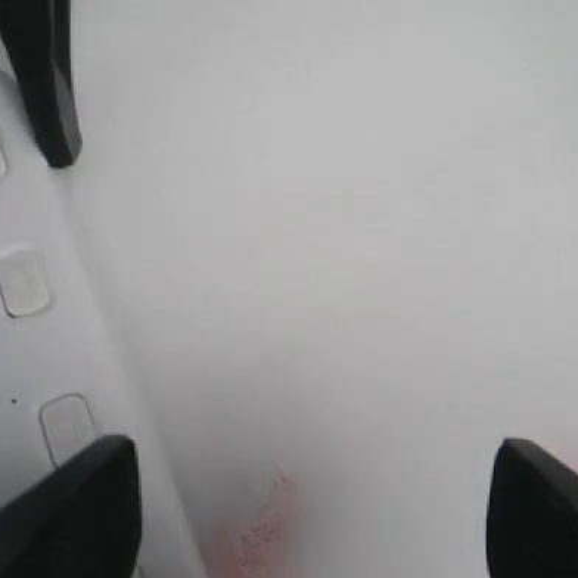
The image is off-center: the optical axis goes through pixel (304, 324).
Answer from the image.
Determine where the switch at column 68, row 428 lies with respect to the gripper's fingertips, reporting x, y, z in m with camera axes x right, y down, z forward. (-0.059, -0.009, 0.057)
